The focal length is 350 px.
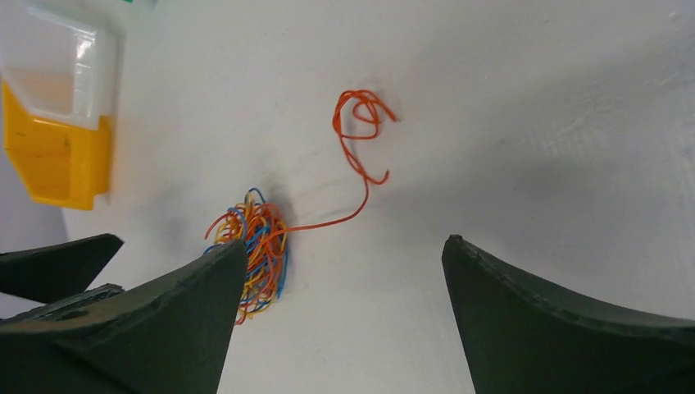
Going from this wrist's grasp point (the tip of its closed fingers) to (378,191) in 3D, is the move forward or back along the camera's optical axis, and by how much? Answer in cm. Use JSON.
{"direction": "forward", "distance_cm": 8.0}

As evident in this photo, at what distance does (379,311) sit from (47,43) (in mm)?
517

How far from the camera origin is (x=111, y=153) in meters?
0.48

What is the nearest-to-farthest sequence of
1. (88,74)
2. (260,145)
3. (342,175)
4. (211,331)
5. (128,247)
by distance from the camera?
(211,331) < (342,175) < (260,145) < (88,74) < (128,247)

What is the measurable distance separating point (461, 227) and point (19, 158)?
0.63 meters

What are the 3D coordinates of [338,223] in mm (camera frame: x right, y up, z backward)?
(-7, -17, -254)

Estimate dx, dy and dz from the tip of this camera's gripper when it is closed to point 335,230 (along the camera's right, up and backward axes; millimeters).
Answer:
(-8, -4, -106)

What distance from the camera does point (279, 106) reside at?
27.4 centimetres

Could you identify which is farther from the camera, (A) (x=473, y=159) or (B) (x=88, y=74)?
(B) (x=88, y=74)

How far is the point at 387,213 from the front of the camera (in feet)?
0.74

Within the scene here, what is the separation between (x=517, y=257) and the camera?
182mm

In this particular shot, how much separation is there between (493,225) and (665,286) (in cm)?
7.3

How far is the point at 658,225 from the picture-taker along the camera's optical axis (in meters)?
0.15

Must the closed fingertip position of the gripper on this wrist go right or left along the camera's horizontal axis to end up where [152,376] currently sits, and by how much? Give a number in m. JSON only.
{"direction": "left", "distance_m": 0.041}

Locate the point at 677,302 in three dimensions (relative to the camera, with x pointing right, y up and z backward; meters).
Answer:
(0.137, -0.042, -0.146)

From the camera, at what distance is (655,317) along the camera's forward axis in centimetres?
6.7

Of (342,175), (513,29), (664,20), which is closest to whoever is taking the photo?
(664,20)

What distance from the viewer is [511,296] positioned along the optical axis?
87mm

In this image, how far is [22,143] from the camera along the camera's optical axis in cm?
52.5

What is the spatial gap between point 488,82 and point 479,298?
0.12m

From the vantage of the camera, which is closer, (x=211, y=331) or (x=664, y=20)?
(x=211, y=331)

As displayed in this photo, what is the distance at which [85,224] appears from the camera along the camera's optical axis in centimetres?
59.2

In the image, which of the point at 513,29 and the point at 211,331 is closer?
the point at 211,331

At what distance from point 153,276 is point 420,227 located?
0.39 m

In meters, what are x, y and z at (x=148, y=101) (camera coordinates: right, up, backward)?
(-0.228, 0.113, -0.401)

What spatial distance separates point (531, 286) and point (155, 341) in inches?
3.55

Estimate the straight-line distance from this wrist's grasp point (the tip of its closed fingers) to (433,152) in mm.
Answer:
86
